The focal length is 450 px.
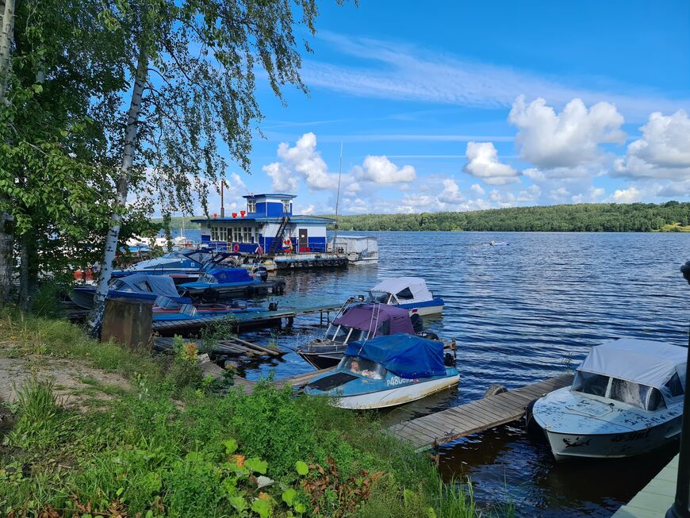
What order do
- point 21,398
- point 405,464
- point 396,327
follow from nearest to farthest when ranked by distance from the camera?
point 21,398
point 405,464
point 396,327

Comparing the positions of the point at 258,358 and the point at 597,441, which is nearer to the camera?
the point at 597,441

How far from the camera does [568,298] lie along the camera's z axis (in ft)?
124

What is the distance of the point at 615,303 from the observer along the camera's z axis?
117ft

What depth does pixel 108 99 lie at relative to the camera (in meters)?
11.9

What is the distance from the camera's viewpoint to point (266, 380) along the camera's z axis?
24.6 ft

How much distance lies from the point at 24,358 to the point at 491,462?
35.8 ft

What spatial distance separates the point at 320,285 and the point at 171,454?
128ft

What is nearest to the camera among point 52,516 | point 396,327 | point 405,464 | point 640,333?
point 52,516

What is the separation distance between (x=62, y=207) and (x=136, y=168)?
4.19 meters

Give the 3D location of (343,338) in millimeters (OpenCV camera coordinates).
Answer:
(-81, 3250, 18344)

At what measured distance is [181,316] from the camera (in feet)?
73.0

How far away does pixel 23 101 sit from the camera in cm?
847

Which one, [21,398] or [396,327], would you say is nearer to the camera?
[21,398]

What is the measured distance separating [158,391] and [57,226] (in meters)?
6.37

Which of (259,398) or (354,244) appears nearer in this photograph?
(259,398)

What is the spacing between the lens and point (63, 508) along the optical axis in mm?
4109

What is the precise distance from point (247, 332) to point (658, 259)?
79.2m

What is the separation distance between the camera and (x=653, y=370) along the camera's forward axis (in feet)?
38.7

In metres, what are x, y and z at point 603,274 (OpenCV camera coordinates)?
(31.60, 1.94, 54.62)

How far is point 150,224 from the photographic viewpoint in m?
11.8

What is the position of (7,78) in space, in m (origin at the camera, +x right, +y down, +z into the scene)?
(-6.25, -3.34, 8.30)

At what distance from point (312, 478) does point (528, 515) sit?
673 cm
